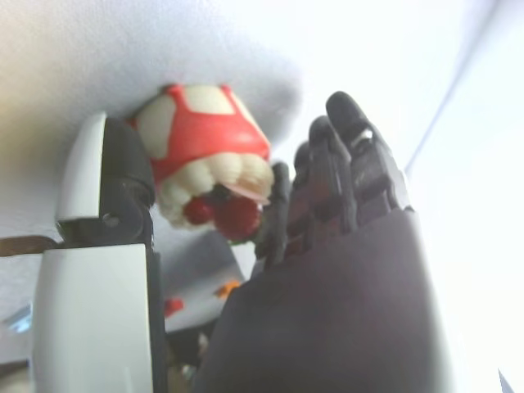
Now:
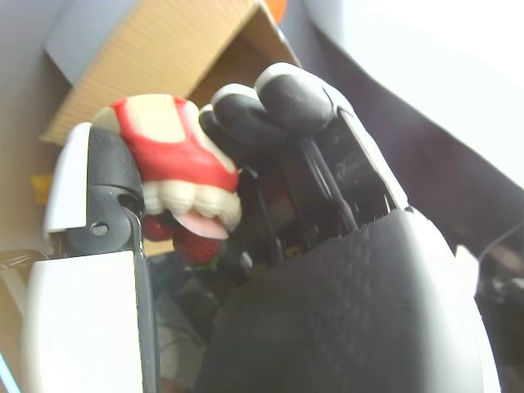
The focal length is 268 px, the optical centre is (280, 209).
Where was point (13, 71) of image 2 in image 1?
[185, 235]
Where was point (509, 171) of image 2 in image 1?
out of view
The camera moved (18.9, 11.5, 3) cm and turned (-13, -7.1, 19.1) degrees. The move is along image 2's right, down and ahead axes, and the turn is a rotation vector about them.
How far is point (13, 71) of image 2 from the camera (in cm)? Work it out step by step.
Same point in image 1: (185, 235)
Lens distortion: too large to triangulate
Depth by eye ≈ 23.7 cm
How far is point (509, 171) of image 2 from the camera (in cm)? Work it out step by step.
Same point in image 1: out of view, so can't triangulate
Depth by eye ≈ 37.1 cm
